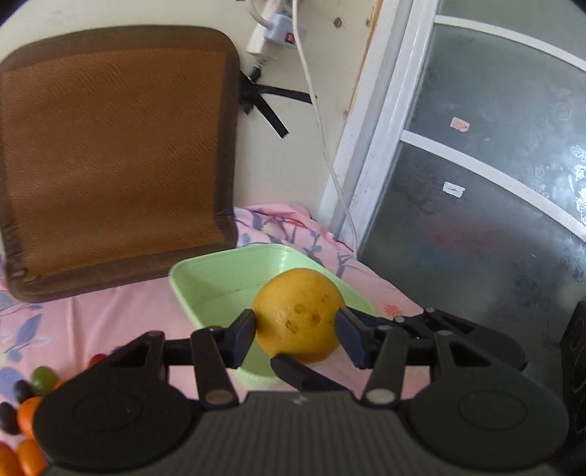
Please determine how far apart the spot at <133, 205> and the spot at <383, 96> are. In cm, please.
Answer:
Around 50.4 cm.
Depth reading at the spot at <262, 285>? In cm, please.
Answer:
34.7 cm from the camera.
Any idea how far the spot at <472, 305> is from the spot at <91, 152>? In cm, please.
Answer:
Approximately 64.0 cm.
I want the one farther from the camera, the spot at <133, 205> or the spot at <116, 60>.
Answer:
I think the spot at <133, 205>.
